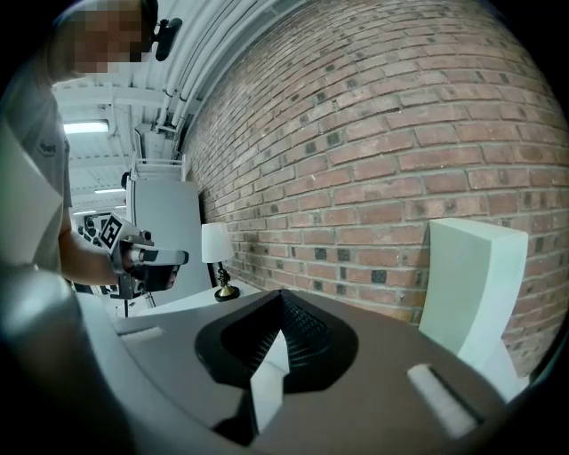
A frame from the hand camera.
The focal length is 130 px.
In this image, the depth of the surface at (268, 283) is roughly 62.8 cm.
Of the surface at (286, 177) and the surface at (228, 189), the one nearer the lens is the surface at (286, 177).
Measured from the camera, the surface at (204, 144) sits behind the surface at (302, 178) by 57.5 cm.
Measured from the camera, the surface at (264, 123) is 51.7 cm away.
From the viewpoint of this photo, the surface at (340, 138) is 33.6 cm away.
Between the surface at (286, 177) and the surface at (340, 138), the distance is 22.8 cm.
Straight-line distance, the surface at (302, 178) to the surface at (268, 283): 50.2 cm.
